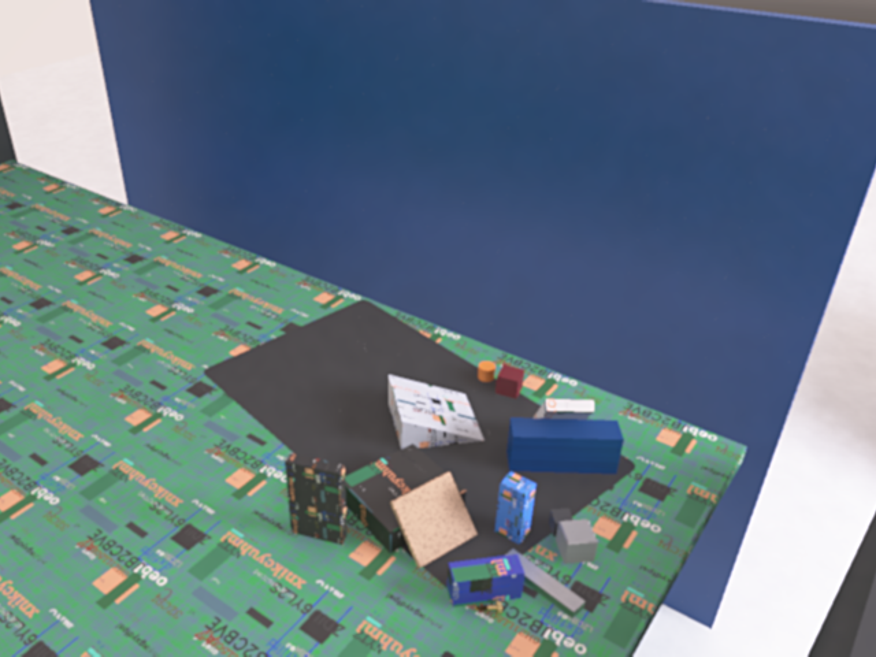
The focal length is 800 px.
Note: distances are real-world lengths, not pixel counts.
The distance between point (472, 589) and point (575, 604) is 108 mm.
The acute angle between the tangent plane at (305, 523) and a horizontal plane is 90 deg.
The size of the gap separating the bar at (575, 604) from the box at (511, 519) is 19 mm.
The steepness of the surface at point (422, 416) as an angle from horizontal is 23 deg.
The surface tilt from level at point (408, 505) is 46 deg.
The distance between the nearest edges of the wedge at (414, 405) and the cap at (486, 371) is 42 mm.
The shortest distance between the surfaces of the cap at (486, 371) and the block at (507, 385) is 12 mm.
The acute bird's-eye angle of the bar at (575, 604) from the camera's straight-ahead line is 48 deg.
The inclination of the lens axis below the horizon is 33 deg.
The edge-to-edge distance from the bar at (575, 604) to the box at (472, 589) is 5 mm.
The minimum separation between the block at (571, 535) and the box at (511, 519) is 31 mm.
